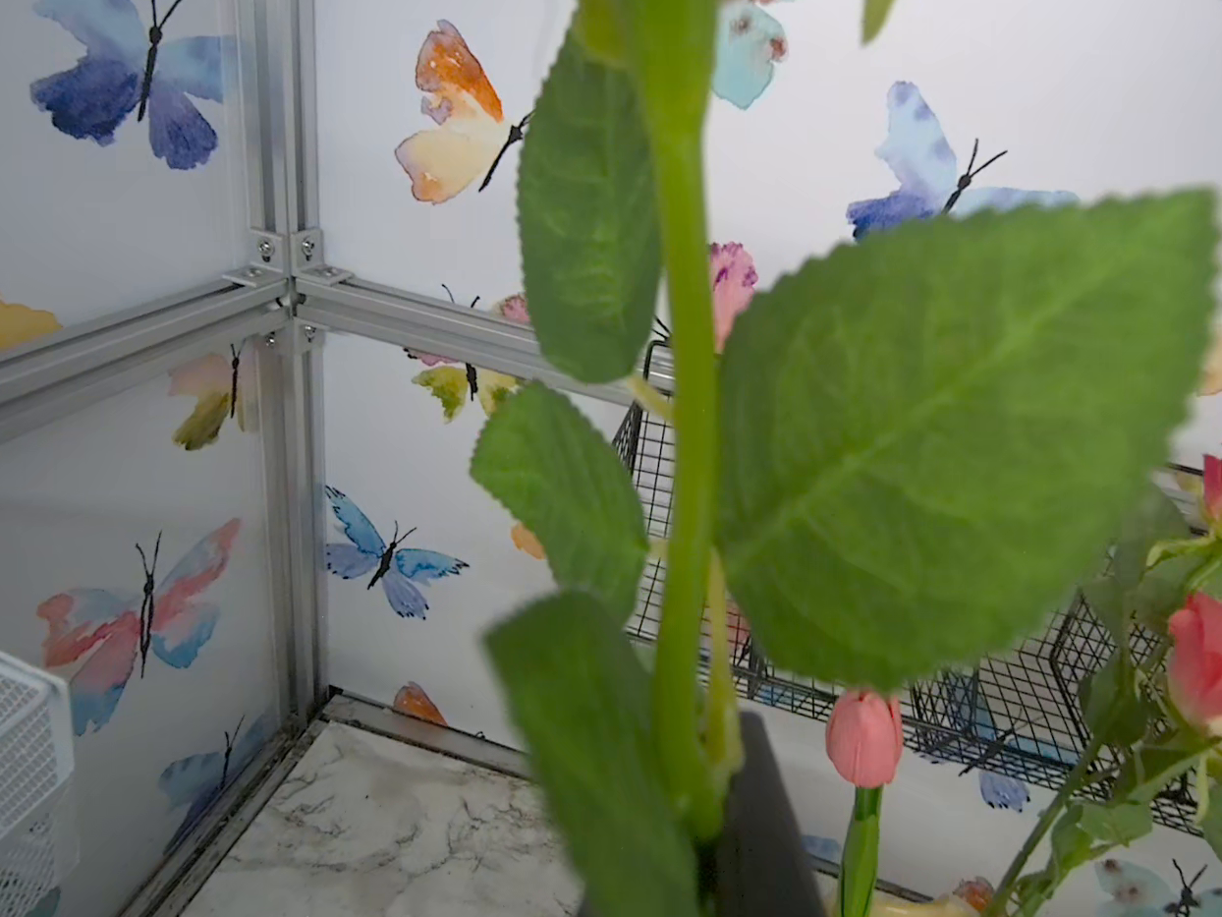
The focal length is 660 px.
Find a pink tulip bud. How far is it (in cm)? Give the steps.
Pixel: (874, 731)
Edges: (826, 732), (901, 745)
Apparent span = √((901 - 826)² + (745 - 732)²) = 76 px
Actual span ≈ 3.5 cm
Depth = focal length × actual span / apparent span = 660 × 3.5 / 76 = 30.4 cm
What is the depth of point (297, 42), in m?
0.440
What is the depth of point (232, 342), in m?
0.465
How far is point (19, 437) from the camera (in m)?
0.381
